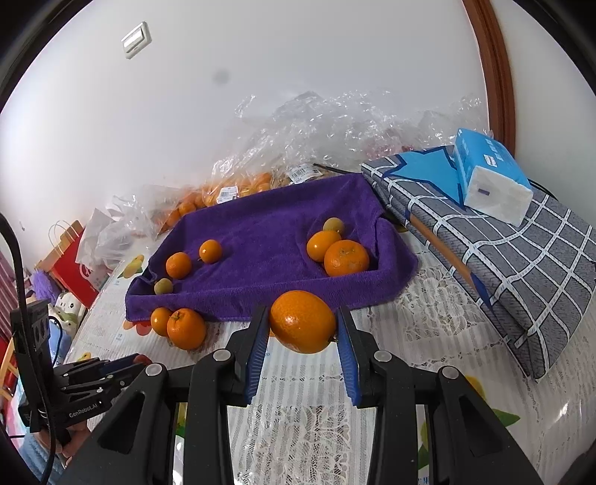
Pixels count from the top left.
Checking: how far is the spot at <120, 288> from my camera right now? (Unit: inches) Just the number.
13.5
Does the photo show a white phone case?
no
Is a blue tissue pack visible?
yes
Depth reading at the purple towel at <261, 231>? (Unit: inches) Just the number. Answer 'absent' if you can't see it.
13.0
